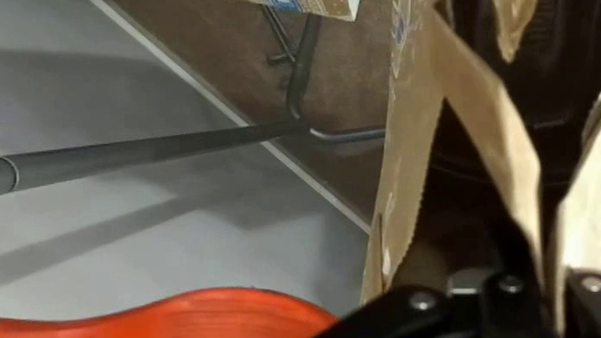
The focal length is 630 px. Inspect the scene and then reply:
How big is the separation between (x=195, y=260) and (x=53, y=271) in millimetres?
238

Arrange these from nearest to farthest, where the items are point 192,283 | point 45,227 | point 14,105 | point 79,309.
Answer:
point 79,309, point 45,227, point 192,283, point 14,105

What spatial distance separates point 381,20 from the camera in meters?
1.60

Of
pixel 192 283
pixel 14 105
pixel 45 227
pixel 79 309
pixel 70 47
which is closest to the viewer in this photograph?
pixel 79 309

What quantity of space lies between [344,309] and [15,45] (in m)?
0.71

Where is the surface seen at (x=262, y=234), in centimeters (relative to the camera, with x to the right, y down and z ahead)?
(-6.5, 11.7, 114.5)

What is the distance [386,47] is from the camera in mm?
1605

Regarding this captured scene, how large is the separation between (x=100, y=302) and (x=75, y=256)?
0.247ft

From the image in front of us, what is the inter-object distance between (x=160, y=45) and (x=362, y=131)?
649mm

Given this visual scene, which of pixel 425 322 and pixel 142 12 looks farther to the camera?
pixel 142 12

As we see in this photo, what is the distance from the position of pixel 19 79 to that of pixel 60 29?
361 millimetres

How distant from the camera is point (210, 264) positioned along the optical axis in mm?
930

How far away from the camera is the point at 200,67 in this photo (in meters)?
1.74

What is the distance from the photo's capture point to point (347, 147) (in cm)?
164.7

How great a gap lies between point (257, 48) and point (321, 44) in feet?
0.55

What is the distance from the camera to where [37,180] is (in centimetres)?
53.6

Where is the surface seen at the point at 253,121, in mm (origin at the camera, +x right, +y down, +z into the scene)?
(-117, -123, 1714)

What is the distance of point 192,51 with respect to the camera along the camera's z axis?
5.707 feet

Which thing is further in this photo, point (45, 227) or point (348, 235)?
point (348, 235)

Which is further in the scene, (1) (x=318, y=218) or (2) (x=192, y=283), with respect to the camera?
(1) (x=318, y=218)

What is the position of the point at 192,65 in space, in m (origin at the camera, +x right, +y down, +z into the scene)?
(-0.272, -0.268, 1.741)

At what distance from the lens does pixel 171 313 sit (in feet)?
0.67

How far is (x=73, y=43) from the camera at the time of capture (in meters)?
1.37
